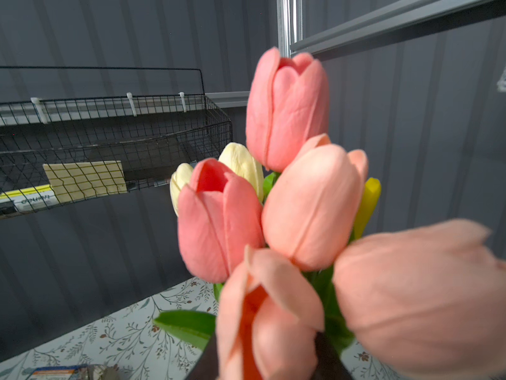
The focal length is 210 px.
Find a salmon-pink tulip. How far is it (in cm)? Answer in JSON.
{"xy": [288, 104], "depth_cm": 7.8}
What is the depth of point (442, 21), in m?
0.28
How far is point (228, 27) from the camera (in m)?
0.46
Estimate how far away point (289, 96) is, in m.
0.08
